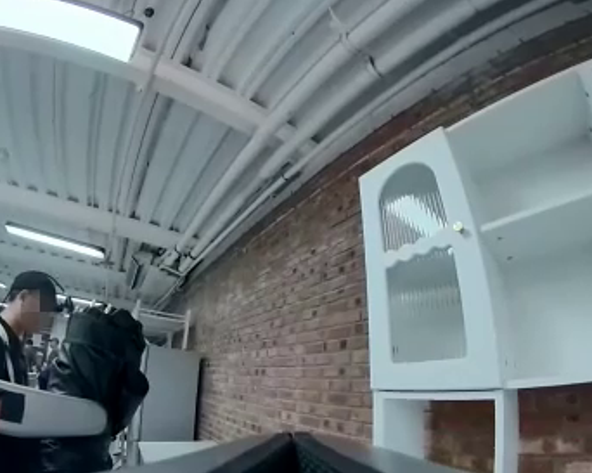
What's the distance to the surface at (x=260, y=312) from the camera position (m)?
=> About 1.65 m.
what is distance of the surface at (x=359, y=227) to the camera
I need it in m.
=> About 1.21 m.
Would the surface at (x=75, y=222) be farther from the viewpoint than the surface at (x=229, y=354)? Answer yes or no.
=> Yes.
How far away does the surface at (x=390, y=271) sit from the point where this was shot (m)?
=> About 0.63 m.
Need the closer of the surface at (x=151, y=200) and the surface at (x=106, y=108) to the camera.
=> The surface at (x=106, y=108).
